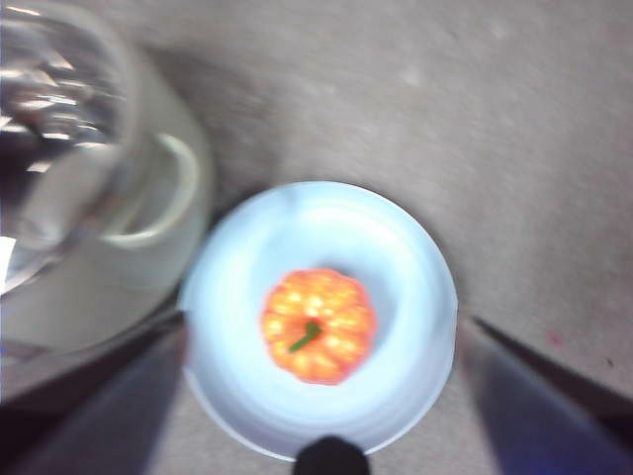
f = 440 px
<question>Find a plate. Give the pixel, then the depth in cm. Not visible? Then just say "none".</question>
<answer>(396, 257), 34.4cm</answer>
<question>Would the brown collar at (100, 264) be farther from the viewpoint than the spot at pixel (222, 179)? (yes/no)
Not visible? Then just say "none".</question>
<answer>none</answer>
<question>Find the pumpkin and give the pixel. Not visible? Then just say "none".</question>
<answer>(316, 325)</answer>
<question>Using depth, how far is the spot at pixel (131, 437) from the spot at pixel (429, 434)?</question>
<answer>Approx. 25.6cm.</answer>
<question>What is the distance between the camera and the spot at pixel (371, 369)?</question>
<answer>Approx. 32.4cm.</answer>
